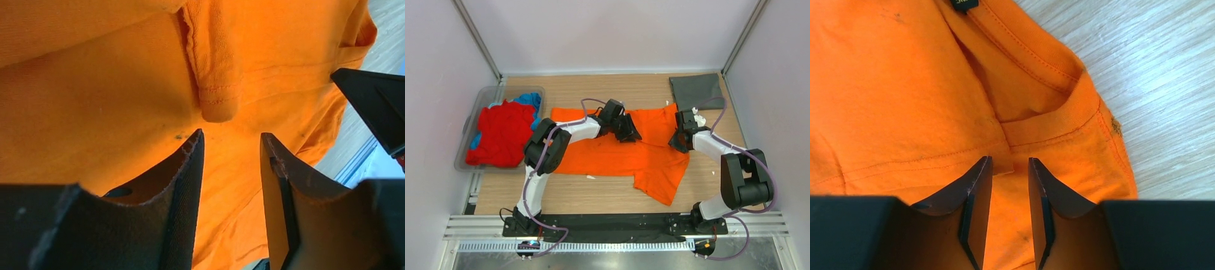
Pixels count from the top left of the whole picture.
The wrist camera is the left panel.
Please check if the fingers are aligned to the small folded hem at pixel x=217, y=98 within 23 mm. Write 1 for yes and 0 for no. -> 1
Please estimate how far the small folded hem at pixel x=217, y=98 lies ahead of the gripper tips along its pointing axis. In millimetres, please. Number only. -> 17
